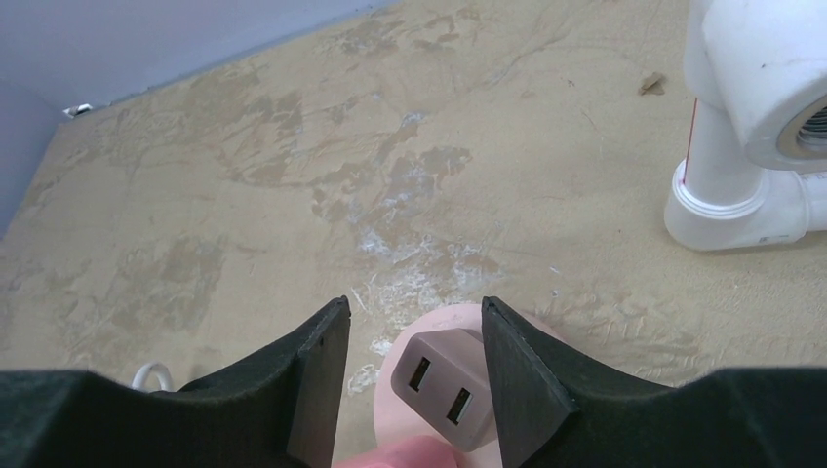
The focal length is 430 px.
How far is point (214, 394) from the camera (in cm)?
6.6
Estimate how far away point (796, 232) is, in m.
0.176
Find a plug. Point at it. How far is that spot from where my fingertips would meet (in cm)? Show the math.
Where the fingertips would meet: pixel (415, 315), depth ≈ 14.8 cm
Plug: pixel (440, 372), depth ≈ 14.3 cm
Ahead = object depth - fingertip depth = 14.3 - 14.8 = -0.5 cm
Right of the fingertips ≈ 0.8 cm
Down from the fingertips ≈ 1.9 cm
Straight-line distance = √(ahead² + right² + down²) = √((-0.5)² + 0.8² + 1.9²) = 2.1 cm
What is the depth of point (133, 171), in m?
0.454
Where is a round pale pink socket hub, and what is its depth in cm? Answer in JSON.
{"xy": [400, 424], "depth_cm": 20.2}
